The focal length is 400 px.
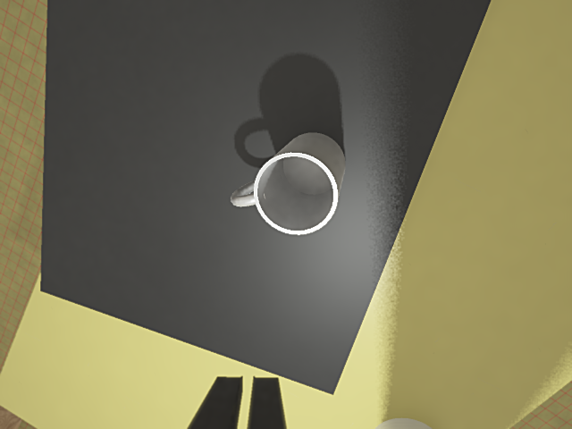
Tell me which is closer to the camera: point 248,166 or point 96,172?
point 248,166

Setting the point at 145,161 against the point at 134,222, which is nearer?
the point at 145,161

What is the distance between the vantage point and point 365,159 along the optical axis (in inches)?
16.04

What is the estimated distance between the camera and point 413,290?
446mm

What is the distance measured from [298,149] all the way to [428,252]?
0.202 m

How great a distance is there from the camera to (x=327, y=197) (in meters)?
0.391

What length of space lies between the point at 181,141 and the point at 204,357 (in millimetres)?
288

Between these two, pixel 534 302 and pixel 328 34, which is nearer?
pixel 328 34

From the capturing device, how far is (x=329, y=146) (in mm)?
371

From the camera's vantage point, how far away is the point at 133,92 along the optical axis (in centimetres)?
43.1

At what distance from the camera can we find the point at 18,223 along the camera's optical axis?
1.680 metres

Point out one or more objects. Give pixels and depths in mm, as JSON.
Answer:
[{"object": "mug", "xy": [298, 185], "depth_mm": 426}]

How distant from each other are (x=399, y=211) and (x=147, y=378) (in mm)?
423

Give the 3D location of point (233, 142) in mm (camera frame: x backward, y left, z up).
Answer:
(-428, 56, 77)

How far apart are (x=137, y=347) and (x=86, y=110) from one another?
31.8 cm

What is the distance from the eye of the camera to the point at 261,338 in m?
0.506

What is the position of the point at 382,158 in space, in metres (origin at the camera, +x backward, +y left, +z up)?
(-0.404, -0.098, 0.056)

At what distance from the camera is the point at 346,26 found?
0.370 m
